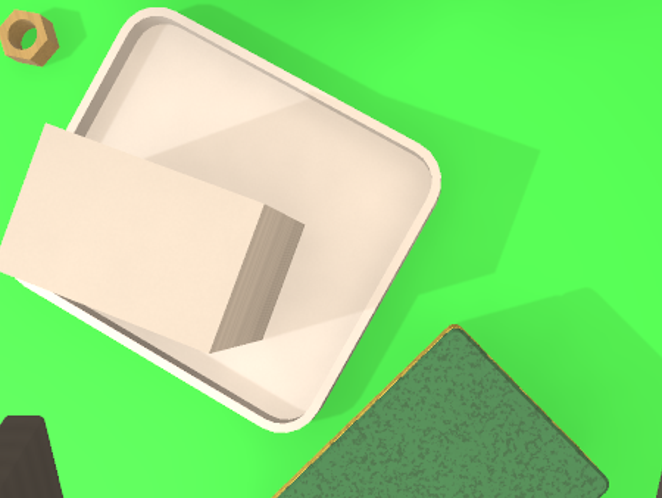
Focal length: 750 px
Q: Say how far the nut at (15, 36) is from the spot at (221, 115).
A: 79 mm.
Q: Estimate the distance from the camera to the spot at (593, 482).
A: 204 mm.
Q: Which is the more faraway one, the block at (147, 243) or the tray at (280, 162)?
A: The tray.
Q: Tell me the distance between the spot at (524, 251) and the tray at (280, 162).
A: 87 mm.
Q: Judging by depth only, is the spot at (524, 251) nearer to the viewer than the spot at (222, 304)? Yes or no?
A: No.
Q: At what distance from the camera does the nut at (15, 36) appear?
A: 270 mm.
